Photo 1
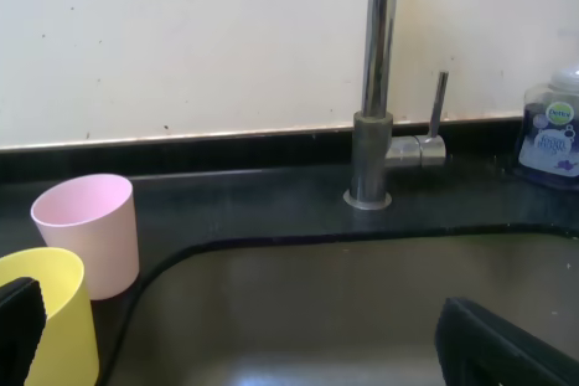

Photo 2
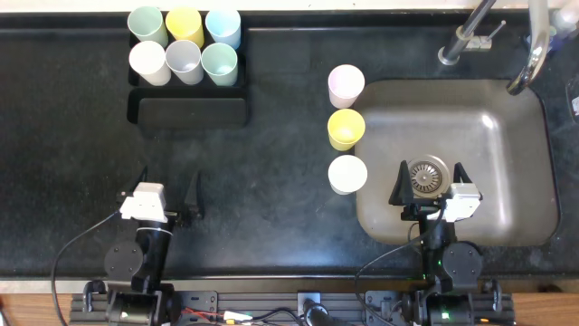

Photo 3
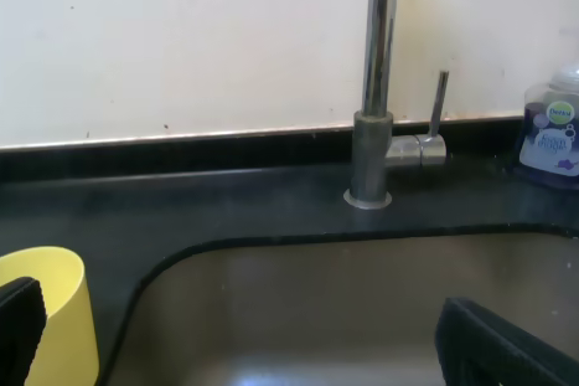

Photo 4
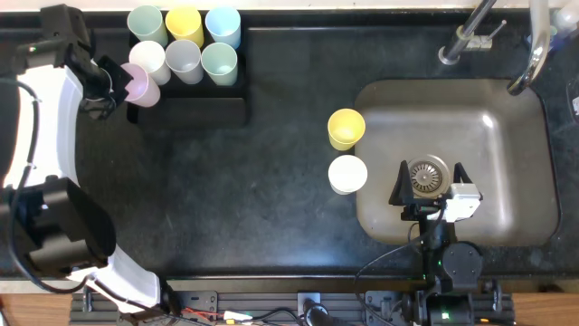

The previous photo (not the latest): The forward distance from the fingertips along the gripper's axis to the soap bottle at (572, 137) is 30.0 cm.
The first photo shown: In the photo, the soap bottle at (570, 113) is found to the right of the gripper.
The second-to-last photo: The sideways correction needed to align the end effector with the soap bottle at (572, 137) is 32.2 cm right.
